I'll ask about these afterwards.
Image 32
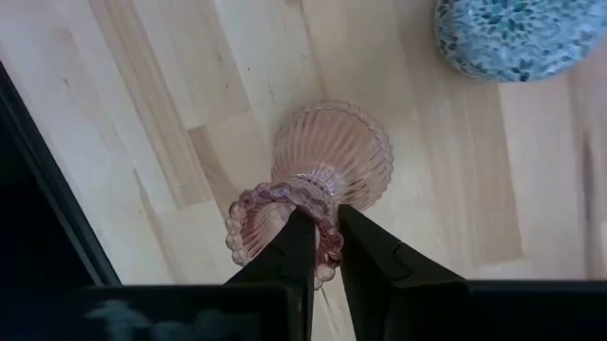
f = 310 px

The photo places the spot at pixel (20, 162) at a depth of 207 millimeters.
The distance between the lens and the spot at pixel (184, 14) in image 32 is 169 millimeters.
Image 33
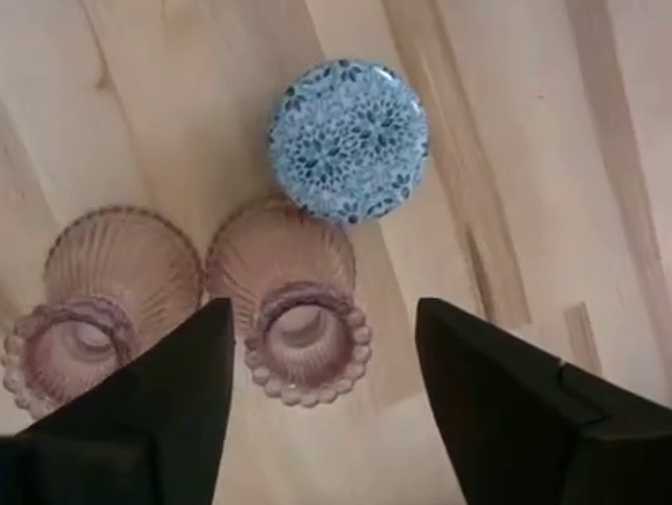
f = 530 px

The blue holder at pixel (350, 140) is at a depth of 199 millimeters.
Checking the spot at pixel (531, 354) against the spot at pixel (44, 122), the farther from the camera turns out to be the spot at pixel (44, 122).
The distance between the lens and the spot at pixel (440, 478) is 280 millimeters.
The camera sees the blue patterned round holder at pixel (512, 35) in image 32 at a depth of 120 millimeters.
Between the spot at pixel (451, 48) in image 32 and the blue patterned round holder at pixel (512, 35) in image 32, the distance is 22 millimeters.
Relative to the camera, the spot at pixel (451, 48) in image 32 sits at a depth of 133 millimeters.
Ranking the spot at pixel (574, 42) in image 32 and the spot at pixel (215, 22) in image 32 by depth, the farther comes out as the spot at pixel (215, 22) in image 32.
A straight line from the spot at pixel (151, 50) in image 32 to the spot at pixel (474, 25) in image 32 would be 165 millimeters long.
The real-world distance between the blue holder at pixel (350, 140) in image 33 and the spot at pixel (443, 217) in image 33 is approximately 76 millimeters.
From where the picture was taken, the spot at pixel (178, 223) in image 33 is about 232 millimeters away.
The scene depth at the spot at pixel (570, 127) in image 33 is 259 millimeters.
